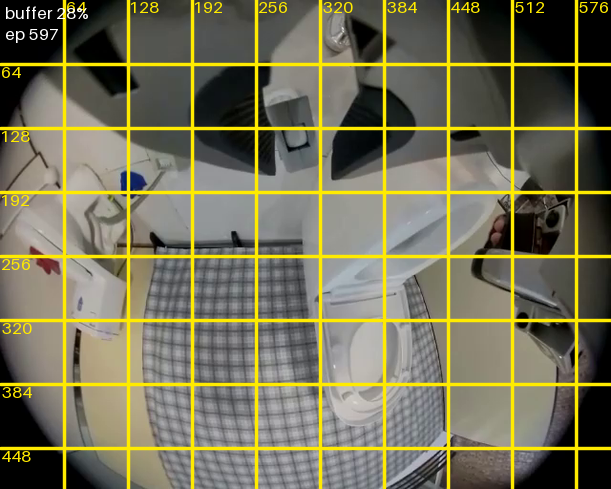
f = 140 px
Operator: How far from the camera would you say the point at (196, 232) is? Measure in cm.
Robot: around 73.7 centimetres
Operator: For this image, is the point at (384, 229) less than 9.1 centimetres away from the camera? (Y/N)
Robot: N
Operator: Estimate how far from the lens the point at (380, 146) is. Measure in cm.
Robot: around 5.0 centimetres
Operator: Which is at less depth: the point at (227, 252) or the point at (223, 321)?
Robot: the point at (223, 321)
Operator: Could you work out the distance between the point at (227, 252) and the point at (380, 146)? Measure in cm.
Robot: around 88.4 centimetres
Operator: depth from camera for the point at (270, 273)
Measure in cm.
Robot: around 77.3 centimetres
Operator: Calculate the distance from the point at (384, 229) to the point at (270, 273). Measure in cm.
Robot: around 66.5 centimetres
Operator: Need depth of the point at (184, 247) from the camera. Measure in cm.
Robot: around 82.6 centimetres
